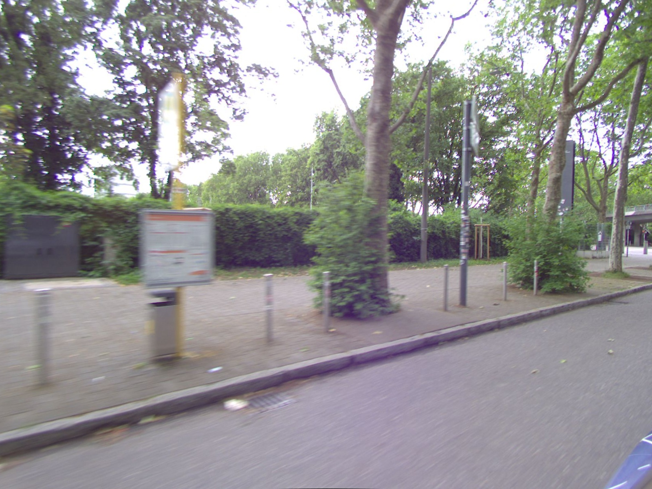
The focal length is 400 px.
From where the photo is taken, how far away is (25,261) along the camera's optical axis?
34.4ft

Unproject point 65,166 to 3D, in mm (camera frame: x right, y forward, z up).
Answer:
(-14323, 22377, 4140)

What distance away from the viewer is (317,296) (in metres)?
6.88

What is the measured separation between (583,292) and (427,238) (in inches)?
350

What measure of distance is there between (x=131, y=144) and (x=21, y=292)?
1697 cm

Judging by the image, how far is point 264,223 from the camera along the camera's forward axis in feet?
48.8

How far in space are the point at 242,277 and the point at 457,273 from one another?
806cm

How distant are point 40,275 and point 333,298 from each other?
8404mm

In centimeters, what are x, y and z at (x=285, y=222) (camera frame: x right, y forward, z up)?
(-155, 1552, 81)

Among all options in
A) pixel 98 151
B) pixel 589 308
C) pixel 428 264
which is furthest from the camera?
pixel 98 151

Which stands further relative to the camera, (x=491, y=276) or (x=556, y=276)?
(x=491, y=276)

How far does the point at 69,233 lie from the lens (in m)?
11.1

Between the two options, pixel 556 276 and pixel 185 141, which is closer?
pixel 185 141

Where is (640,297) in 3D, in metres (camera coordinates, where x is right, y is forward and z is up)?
(8.85, 11.30, -1.44)

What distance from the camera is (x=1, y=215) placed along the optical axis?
33.9 feet

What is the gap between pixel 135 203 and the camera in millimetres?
12350

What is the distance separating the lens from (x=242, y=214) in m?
14.6

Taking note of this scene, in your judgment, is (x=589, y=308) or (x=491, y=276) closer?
(x=589, y=308)

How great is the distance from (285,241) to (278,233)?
1.94ft

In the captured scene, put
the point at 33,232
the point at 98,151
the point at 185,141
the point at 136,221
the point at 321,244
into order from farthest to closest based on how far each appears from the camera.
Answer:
the point at 98,151, the point at 136,221, the point at 33,232, the point at 321,244, the point at 185,141

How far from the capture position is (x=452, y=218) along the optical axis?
2356 centimetres

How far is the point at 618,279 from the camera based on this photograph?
14.8 meters

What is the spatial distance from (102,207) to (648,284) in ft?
57.8
